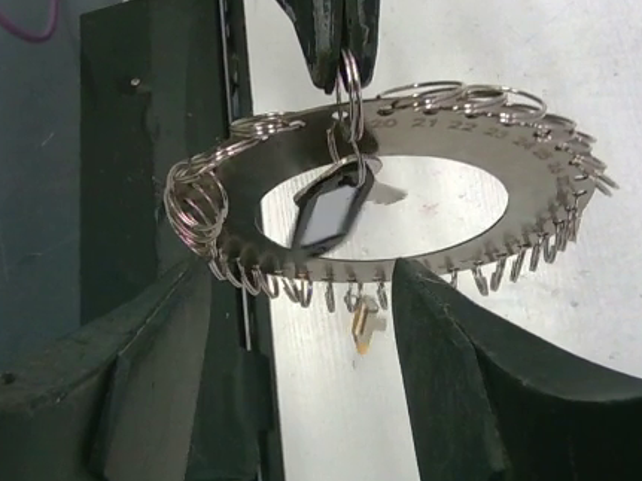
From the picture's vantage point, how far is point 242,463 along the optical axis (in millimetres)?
420

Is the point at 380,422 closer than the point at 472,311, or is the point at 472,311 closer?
the point at 472,311

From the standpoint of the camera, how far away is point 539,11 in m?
0.430

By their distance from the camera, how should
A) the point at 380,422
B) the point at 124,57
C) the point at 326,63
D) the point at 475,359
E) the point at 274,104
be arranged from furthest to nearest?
1. the point at 124,57
2. the point at 274,104
3. the point at 380,422
4. the point at 326,63
5. the point at 475,359

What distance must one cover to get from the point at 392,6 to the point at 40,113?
0.329 meters

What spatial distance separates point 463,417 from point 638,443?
1.52 inches

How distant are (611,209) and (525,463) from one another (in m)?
0.375

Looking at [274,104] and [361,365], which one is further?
[274,104]

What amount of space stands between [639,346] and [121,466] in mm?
373

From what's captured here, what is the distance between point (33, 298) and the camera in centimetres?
48.8

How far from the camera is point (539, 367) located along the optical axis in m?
0.080

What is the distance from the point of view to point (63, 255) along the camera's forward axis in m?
0.488

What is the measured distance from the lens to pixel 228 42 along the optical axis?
493 mm

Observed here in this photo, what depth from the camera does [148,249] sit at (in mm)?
469

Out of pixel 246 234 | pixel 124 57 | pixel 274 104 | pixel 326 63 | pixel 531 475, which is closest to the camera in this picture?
pixel 531 475

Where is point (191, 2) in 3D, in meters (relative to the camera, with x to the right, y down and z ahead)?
(-0.115, -0.212, 0.504)

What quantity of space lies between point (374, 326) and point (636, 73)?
256 millimetres

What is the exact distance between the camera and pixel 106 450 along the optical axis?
2.94 inches

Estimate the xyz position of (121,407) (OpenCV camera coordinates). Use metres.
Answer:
(-0.027, 0.023, 0.081)

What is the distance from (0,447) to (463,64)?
1.431ft

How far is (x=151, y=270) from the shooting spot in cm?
46.5

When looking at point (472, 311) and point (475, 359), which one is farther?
point (472, 311)

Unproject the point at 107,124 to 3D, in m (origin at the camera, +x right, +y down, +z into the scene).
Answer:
(-0.186, -0.101, 0.502)
